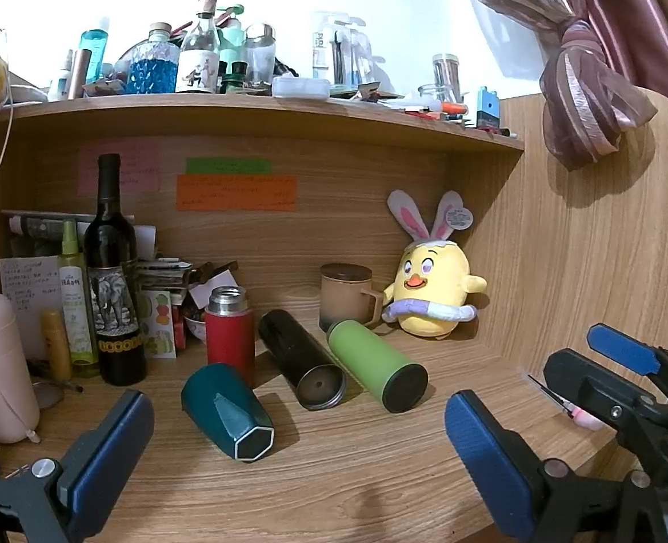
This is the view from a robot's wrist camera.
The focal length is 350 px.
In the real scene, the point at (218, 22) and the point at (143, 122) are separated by 8.3 inches, point to point.
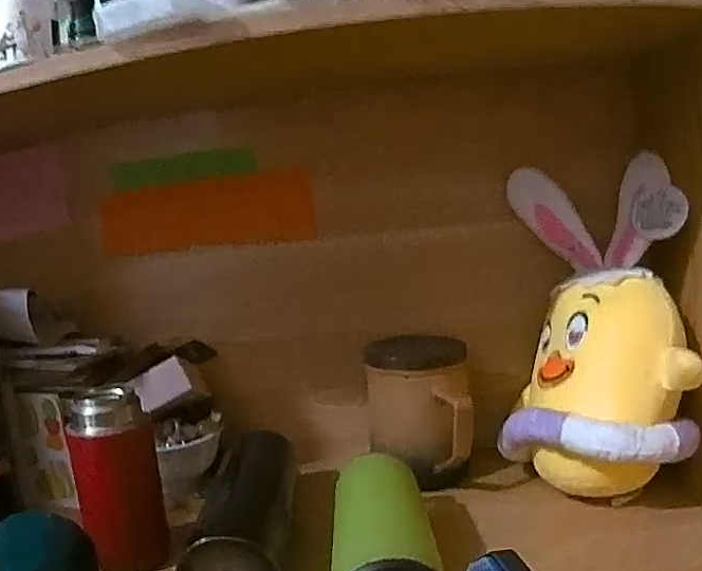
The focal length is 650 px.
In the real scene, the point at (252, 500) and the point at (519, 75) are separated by 17.1 inches, point to point.
